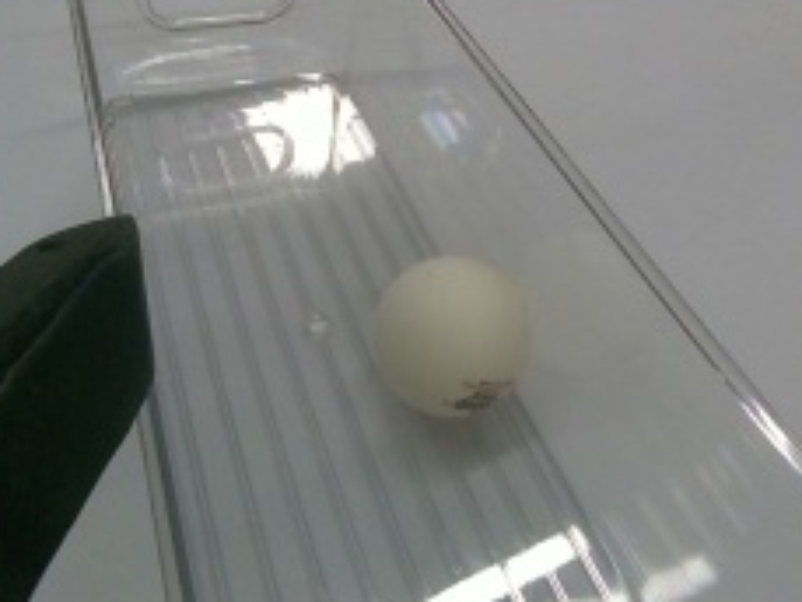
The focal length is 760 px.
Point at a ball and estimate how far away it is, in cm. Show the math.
Position in the image: (453, 337)
Opposite edges: (372, 336), (530, 336)
Size in pixels = 530 − 372 = 158 px
Physical size ≈ 3.9 cm
Depth = focal length × physical size ÷ size in pixels = 760 × 3.9 ÷ 158 = 18.8 cm
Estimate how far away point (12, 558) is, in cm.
6.1
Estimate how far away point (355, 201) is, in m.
0.26
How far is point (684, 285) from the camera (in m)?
0.26
